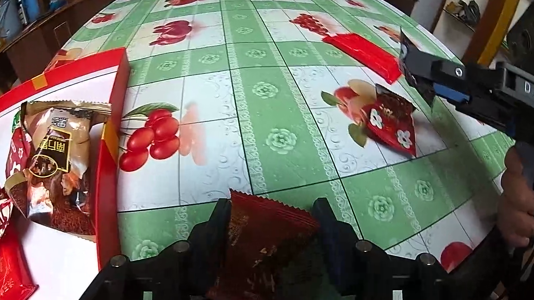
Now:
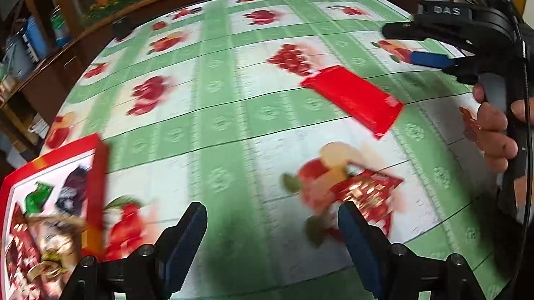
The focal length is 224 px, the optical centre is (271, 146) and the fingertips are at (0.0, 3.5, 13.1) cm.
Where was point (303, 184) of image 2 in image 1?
[340, 101]
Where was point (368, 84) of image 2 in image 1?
[379, 48]
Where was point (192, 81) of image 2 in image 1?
[220, 25]
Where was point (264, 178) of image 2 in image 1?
[306, 93]
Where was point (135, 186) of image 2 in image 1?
[166, 95]
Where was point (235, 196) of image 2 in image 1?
[282, 102]
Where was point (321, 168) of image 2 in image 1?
[351, 93]
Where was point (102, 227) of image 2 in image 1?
[121, 134]
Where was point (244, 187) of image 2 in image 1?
[289, 97]
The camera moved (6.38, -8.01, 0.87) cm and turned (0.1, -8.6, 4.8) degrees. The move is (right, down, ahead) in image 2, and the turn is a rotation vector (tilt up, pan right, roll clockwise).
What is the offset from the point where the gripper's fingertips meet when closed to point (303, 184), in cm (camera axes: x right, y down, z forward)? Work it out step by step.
In image 1: (340, 101)
Lens distortion: small
Without the rotation = (340, 101) rotated by (-0.1, 8.6, -4.8) degrees = (374, 91)
Parallax in y = 91 − 184 = -93 px
Pixels from centre = 91 − 146 = -55 px
Depth = (focal length × move down − pixels from centre × move ahead) / parallax = (224 × (-8.01) − (-55) × 0.87) / (-93) = (-1794.24 − (-47.85)) / (-93) = -1746.39 / (-93) = 18.8 cm
Right of the camera = (x − centre x) × depth / focal length = (303 − 271) × 18.8 / 224 = 2.7 cm
Down from the camera = (y − centre y) × depth / focal length = (184 − 146) × 18.8 / 224 = 3.2 cm
Offset = (right, down, depth) − fingertips = (2.7, 3.2, 18.8) − (0.0, 3.5, 13.1) = (2.7, -0.3, 5.7) cm
Is that point where the fingertips would close? no
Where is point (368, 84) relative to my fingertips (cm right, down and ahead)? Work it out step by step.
In image 1: (379, 48)
Lens distortion: too large to triangulate
Estimated depth ≈ 23.2 cm
Right of the camera ≈ 11.0 cm
Down from the camera ≈ -7.1 cm
Offset = (right, down, depth) − fingertips = (11.0, -7.1, 23.2) − (0.0, 3.5, 13.1) = (11.0, -10.6, 10.1) cm
Is that point where the fingertips would close? no
